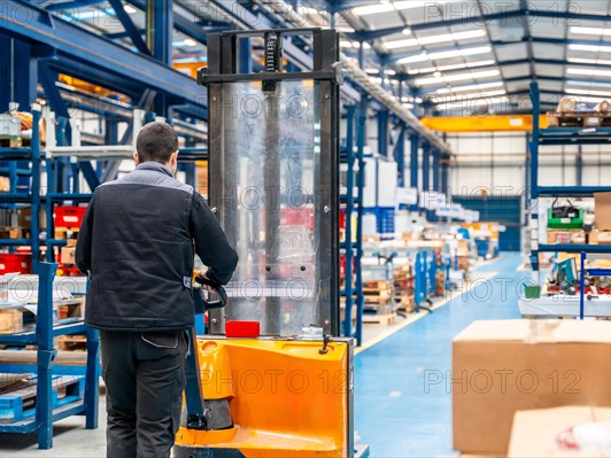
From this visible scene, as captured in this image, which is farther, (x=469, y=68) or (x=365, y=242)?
(x=469, y=68)

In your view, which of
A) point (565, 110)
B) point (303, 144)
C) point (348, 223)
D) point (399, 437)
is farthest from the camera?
point (348, 223)

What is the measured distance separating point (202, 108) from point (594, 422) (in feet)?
42.9

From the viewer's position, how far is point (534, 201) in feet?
25.1

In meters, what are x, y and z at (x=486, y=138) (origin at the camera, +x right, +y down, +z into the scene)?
(9.65, -4.84, 43.27)

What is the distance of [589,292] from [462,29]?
15.6 metres

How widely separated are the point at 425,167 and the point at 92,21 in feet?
68.4

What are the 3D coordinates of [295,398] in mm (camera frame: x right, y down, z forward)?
(-46, 797, 3805)

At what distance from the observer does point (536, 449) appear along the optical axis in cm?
204

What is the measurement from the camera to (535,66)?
28286 mm

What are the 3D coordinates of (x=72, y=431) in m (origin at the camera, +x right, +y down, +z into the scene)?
(-1.75, 1.52, 6.12)

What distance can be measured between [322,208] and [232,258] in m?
0.84

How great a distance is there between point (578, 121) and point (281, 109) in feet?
14.5

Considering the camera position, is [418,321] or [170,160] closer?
[170,160]

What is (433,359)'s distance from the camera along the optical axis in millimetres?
9803

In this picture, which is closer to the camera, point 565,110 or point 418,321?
point 565,110

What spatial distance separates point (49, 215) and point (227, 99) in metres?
4.90

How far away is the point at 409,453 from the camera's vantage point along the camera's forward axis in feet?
18.1

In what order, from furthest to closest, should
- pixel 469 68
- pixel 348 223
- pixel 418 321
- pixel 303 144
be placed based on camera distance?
pixel 469 68 > pixel 418 321 > pixel 348 223 > pixel 303 144

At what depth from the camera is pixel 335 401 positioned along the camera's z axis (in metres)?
3.77

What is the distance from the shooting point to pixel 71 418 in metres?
6.56

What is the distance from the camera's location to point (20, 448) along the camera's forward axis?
5600mm

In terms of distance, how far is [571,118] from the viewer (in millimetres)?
7754
